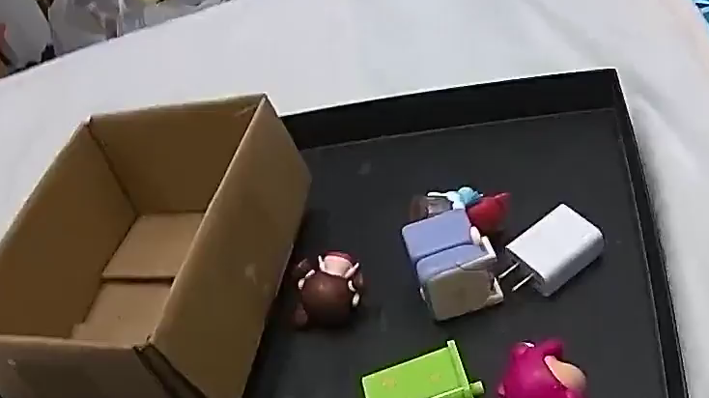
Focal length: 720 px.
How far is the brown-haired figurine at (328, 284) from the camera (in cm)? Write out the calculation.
Physical size ≈ 4.6 cm
Endpoints: (328, 252), (328, 326)
Size in pixels = 326 - 252 = 74 px
Depth = focal length * physical size / size in pixels = 720 * 4.6 / 74 = 44.8 cm
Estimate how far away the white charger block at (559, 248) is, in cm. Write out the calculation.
Physical size ≈ 4.0 cm
Endpoints: (537, 221), (578, 273)
Size in pixels = sqrt((578 - 537)^2 + (273 - 221)^2) = 66 px
Depth = focal length * physical size / size in pixels = 720 * 4.0 / 66 = 43.6 cm
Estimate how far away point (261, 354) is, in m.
0.443
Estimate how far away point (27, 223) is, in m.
0.444
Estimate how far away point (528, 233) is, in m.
0.425
